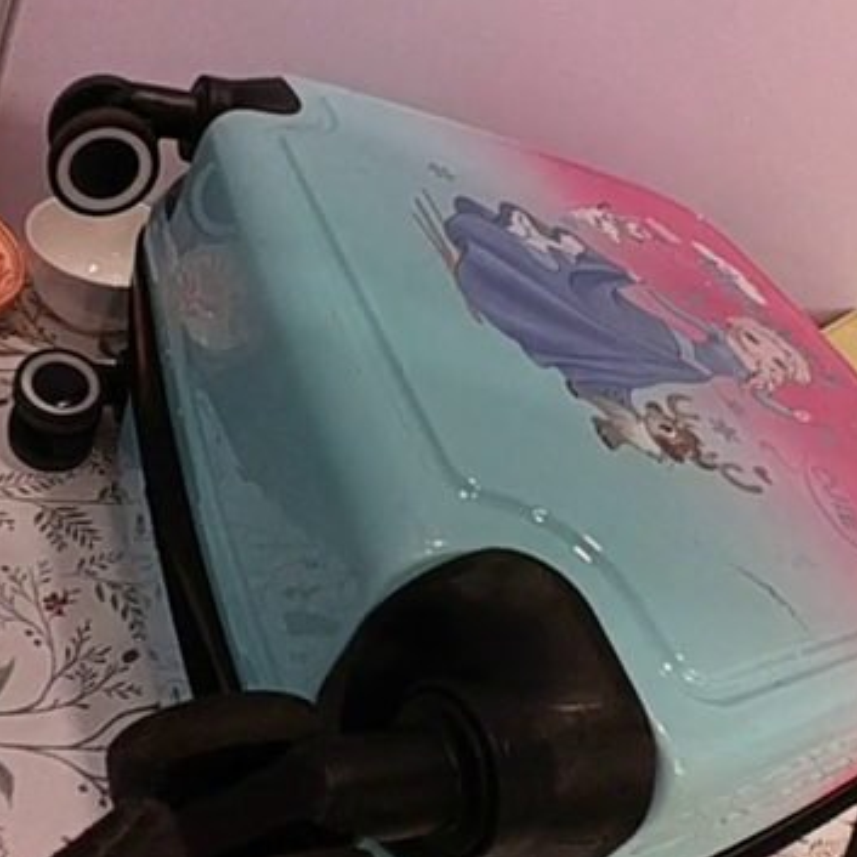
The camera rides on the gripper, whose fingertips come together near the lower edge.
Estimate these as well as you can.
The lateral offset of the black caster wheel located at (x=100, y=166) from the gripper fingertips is 190 millimetres to the left.
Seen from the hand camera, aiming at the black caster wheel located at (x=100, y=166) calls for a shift up.
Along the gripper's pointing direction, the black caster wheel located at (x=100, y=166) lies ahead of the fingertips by 292 millimetres.
